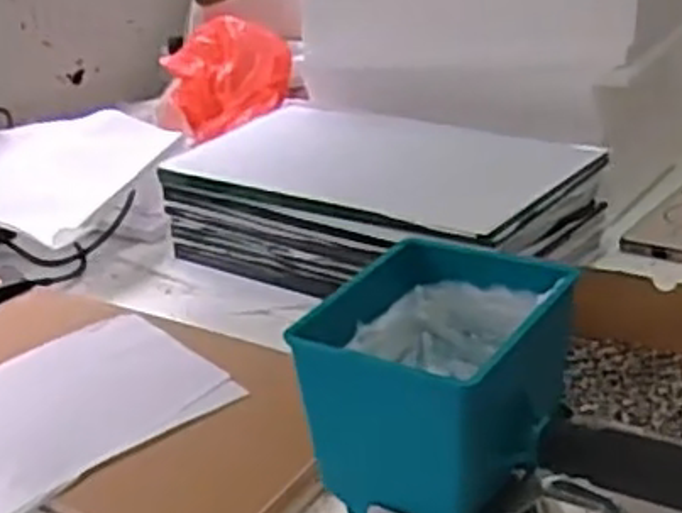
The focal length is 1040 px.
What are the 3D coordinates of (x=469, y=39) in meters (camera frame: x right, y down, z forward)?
(0.121, -0.204, 0.996)

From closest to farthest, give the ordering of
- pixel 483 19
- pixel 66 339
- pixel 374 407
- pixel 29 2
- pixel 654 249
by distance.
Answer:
pixel 374 407 → pixel 66 339 → pixel 654 249 → pixel 483 19 → pixel 29 2

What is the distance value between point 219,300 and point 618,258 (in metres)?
0.347

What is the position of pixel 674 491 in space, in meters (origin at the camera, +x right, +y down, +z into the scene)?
(0.135, 0.095, 0.418)

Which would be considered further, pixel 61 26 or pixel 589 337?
pixel 61 26

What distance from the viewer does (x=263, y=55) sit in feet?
3.969

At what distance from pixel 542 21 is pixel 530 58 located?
0.034m

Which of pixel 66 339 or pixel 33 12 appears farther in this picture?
pixel 33 12

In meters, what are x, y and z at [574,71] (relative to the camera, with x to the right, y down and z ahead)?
(0.207, -0.163, 0.938)

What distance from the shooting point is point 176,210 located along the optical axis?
1013mm

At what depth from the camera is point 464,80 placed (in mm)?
1007

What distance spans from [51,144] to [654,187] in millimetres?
649

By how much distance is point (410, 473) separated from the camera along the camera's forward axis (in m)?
0.433

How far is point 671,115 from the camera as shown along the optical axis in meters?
1.106

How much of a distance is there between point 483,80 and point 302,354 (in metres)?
0.611

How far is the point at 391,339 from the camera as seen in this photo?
0.504 meters

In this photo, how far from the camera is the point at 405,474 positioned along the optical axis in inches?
17.15

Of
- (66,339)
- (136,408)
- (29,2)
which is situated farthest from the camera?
(29,2)

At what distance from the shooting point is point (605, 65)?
0.921 metres

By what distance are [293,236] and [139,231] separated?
0.226 m

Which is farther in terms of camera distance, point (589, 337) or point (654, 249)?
point (654, 249)

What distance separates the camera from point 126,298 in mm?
952

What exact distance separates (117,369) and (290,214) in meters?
0.232
